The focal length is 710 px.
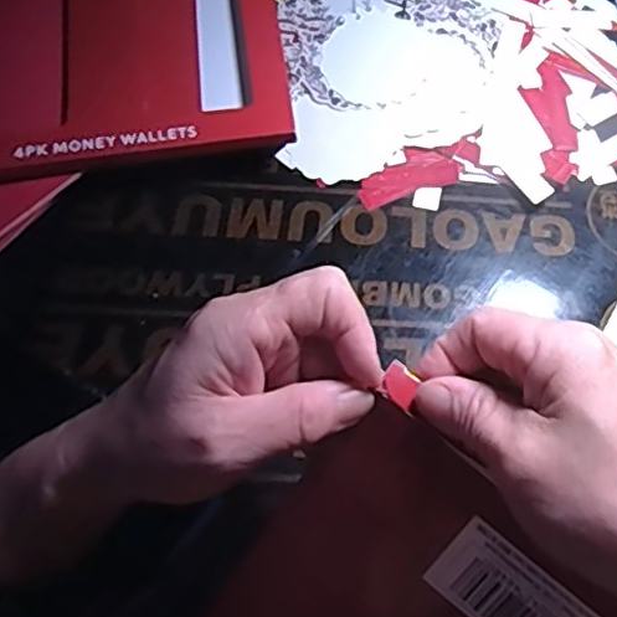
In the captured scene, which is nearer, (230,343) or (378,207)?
(230,343)

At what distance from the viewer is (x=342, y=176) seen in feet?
1.389

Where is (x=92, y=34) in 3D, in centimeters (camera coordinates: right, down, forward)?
(-12.1, -15.8, 42.1)

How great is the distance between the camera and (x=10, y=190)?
395mm

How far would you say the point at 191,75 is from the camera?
419 mm

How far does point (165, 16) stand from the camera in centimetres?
43.7

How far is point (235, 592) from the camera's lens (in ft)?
1.218

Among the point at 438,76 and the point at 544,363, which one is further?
the point at 438,76

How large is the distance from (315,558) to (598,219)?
24.4 cm

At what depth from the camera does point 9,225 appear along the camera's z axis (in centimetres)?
39.9

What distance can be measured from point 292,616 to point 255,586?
23 mm

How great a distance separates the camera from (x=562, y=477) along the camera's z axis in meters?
0.222

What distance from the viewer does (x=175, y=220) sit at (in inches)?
16.60

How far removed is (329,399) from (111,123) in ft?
0.688

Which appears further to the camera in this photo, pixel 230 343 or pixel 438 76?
pixel 438 76

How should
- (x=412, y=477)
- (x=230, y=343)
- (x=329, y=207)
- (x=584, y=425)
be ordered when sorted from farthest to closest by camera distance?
(x=329, y=207)
(x=412, y=477)
(x=230, y=343)
(x=584, y=425)

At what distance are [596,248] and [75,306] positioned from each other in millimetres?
292

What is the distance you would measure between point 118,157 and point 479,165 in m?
0.205

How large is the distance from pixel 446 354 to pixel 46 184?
23.9 cm

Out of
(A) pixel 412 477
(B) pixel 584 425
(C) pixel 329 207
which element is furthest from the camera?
(C) pixel 329 207

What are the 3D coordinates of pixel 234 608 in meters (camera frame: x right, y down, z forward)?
(-0.031, 0.140, 0.370)

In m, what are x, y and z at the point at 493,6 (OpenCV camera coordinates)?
(0.128, -0.212, 0.464)

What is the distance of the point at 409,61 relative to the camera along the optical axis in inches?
17.26
